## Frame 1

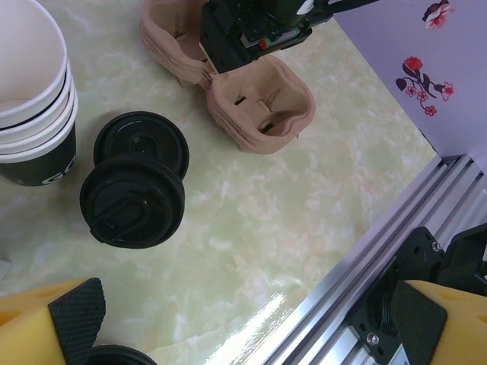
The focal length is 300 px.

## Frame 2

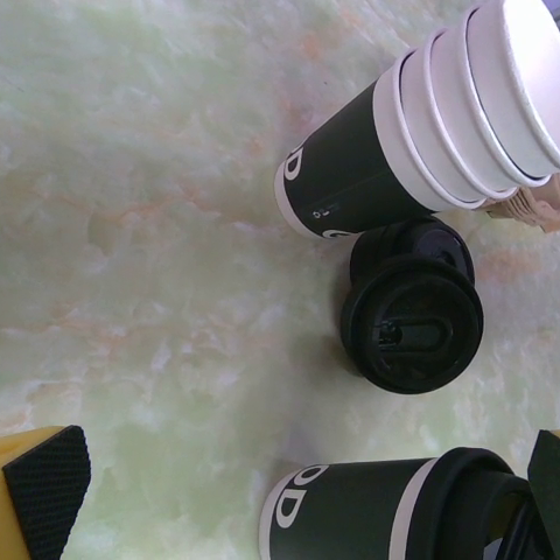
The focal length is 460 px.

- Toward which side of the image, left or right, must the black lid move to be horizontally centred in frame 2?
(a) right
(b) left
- b
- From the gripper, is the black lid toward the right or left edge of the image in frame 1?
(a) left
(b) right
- a
